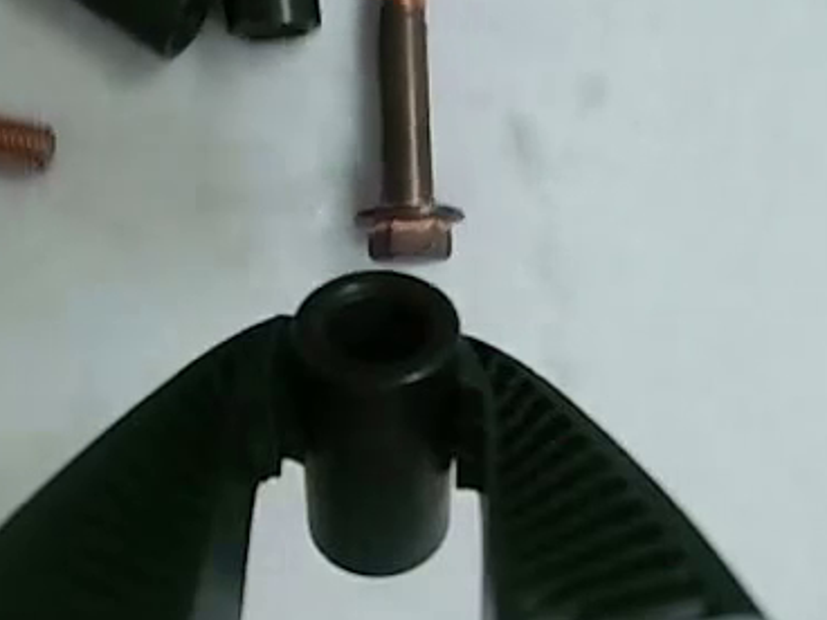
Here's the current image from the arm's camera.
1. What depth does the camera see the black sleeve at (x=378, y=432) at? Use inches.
5 in.
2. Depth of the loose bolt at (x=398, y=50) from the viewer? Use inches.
8 in.
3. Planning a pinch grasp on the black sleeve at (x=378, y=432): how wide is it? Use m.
0.02 m.
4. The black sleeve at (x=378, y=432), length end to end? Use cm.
4 cm.
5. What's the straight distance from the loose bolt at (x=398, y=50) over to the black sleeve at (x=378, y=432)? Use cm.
9 cm.
